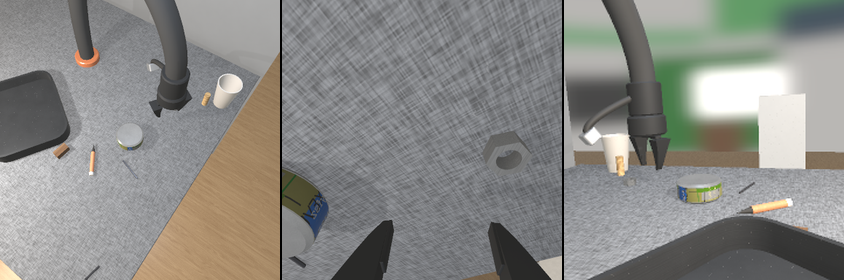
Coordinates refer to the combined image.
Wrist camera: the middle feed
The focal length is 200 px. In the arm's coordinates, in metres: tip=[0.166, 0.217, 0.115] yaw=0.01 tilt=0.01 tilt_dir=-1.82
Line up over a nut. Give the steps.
Nut: pixel (509, 160)
Where the gripper would land: (440, 179)
Offset right in the image ~ 0.047 m
Offset up in the image ~ 0.027 m
Image right, in the arm's axes = (cos(yaw), sin(yaw)) = (cos(0.01), sin(0.01)) = (1.000, 0.010)
Image up, in the arm's axes = (-sin(yaw), cos(yaw)) = (-0.010, 1.000)
Move = offset right * image right + offset up * image up = 0.047 * (1.000, 0.010) + 0.027 * (-0.010, 1.000) = (0.047, 0.027) m
New position = tip + move = (0.166, 0.217) + (0.047, 0.027) = (0.213, 0.244) m
Length of the move = sqrt(0.047**2 + 0.027**2) = 0.054 m
Lined up to begin with (within 0.02 m)? 0.054 >= 0.02, so no
